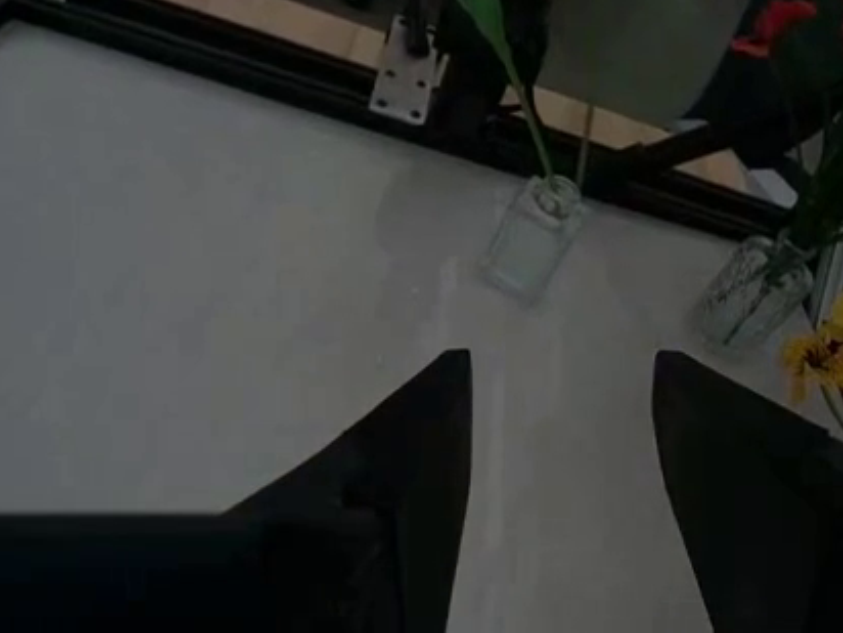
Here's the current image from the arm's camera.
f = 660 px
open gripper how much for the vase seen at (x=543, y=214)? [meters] Best guess: 0.052 meters.
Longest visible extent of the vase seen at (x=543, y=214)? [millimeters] Looks like 100 millimeters.
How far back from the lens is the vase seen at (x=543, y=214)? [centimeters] It's roughly 48.2 centimeters from the lens.
